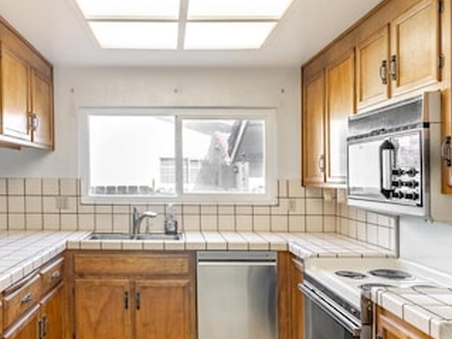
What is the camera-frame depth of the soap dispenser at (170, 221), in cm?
382.2
